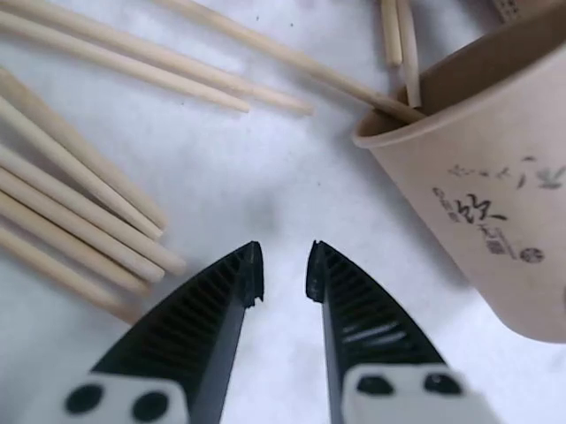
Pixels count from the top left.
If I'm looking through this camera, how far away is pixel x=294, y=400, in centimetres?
Depth: 14.9cm.

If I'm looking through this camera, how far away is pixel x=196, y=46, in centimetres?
Depth: 15.1cm.

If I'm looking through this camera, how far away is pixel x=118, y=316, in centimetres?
Depth: 13.7cm.

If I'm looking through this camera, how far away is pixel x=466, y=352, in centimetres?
Depth: 17.6cm.

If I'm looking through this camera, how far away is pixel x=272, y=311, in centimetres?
Depth: 15.1cm.

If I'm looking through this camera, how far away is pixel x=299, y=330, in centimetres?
Depth: 15.3cm.

